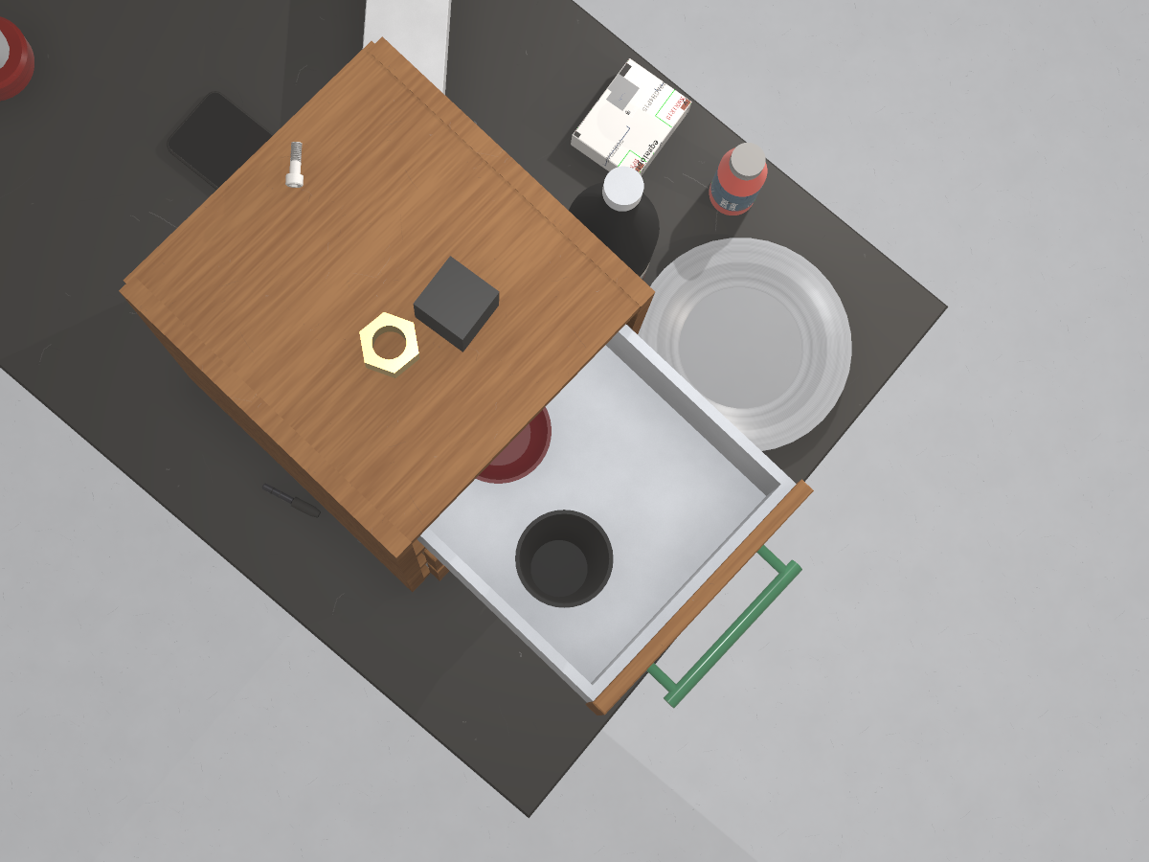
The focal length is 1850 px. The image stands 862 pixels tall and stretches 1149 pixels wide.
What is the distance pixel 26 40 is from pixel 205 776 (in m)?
1.117

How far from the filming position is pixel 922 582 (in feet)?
8.281

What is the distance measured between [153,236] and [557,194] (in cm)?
36.6

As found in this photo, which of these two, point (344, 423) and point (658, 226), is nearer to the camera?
point (344, 423)

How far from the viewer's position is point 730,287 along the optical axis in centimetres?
167.7

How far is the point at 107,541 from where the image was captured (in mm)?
2475

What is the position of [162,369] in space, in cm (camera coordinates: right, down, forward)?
(-36.6, -5.5, 164.3)

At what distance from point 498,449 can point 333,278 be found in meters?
0.171

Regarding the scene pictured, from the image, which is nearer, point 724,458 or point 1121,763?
point 724,458

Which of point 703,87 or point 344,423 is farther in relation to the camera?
point 703,87

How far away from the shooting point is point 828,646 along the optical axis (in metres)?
2.504

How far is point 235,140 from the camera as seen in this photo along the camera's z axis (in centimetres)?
167.1

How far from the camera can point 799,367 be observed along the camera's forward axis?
1669 millimetres

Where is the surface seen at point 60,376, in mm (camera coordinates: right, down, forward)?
(-454, -48, 1637)

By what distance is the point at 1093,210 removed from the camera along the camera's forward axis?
103.20 inches

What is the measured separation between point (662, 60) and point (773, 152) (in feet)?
0.672

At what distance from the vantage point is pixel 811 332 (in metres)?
1.671

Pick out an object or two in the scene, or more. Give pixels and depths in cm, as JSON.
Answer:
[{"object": "block", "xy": [456, 304], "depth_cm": 128.1}, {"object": "nut", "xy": [381, 328], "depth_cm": 130.0}]
